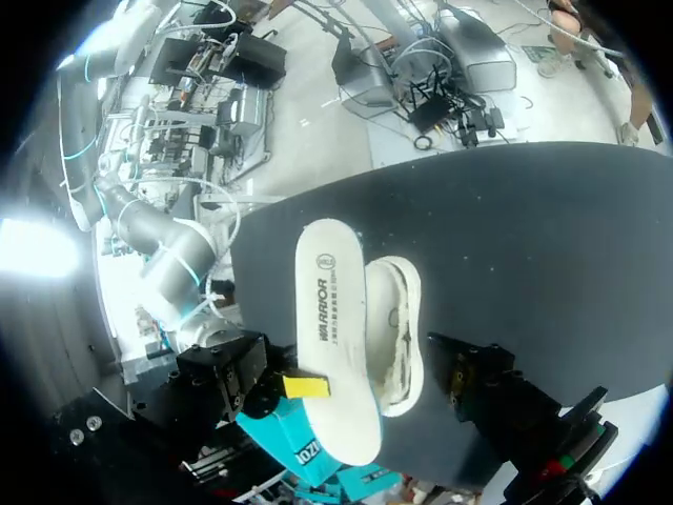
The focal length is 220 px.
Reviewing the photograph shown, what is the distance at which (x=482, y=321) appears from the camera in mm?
241

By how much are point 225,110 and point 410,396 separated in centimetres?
204.5

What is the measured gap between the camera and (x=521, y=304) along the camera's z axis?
0.678 ft

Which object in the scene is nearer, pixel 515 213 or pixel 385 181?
pixel 515 213

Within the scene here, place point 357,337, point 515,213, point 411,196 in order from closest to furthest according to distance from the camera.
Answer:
1. point 357,337
2. point 515,213
3. point 411,196

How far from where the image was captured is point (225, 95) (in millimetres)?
1454

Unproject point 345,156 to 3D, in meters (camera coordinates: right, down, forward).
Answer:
(0.013, -0.587, 1.172)

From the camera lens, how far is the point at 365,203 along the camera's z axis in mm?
330

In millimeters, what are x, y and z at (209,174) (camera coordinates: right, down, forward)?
(-1776, -1136, 2419)

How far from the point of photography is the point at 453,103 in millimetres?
692

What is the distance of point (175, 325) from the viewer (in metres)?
0.27

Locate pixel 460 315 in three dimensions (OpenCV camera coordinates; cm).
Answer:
(15.5, 7.4, 26.0)

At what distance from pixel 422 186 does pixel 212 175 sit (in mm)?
2938

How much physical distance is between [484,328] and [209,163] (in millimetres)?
3223

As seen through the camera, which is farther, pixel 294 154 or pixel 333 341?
pixel 294 154

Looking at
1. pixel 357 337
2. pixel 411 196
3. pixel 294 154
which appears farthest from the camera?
pixel 294 154

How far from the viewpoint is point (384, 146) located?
95.0 centimetres

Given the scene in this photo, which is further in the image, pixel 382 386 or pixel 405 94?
pixel 405 94

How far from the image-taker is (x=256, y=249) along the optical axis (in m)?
0.54

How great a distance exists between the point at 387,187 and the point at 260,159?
64.16 inches

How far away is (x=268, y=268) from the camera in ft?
1.68

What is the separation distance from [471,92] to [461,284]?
0.93 meters

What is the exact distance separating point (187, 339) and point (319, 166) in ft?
4.15
